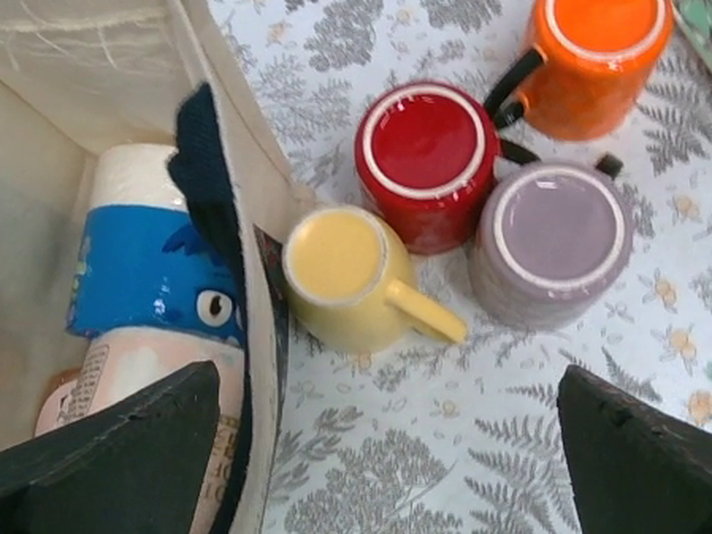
Pixel (x=646, y=376) is how far from the camera?
38.6 centimeters
what is distance between pixel (x=646, y=376) and pixel (x=470, y=37)
27.5 centimeters
Need to know the nearer one: pixel (x=192, y=0) or pixel (x=375, y=151).
pixel (x=192, y=0)
the depth at pixel (x=498, y=492)?
38.1 centimeters
What is the distance between pixel (x=16, y=16) and pixel (x=498, y=492), measured point to point?
34.8 centimeters
What's the z-distance of pixel (x=470, y=37) from the camera?
46.6 centimeters
What is the Euclidean distance between pixel (x=192, y=0) and pixel (x=375, y=151)?
15.0 centimeters
